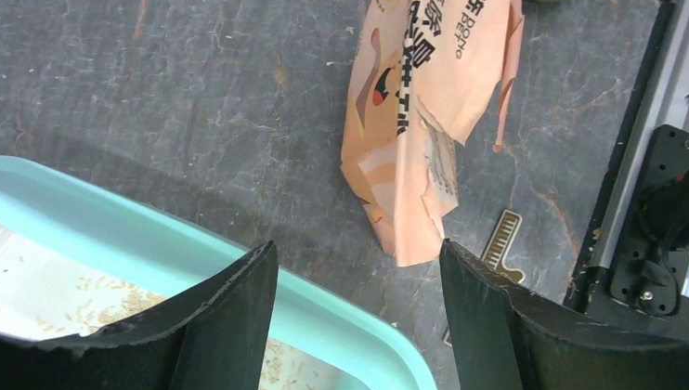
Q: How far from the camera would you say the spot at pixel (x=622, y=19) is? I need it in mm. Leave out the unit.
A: 453
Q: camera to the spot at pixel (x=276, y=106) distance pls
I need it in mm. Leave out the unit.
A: 442
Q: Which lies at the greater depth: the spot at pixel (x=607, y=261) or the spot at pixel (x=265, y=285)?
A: spot at pixel (x=607, y=261)
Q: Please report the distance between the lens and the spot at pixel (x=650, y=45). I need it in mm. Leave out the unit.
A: 446
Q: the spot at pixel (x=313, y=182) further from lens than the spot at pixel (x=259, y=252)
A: yep
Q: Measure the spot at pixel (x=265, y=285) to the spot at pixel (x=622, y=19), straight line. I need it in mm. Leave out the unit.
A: 532
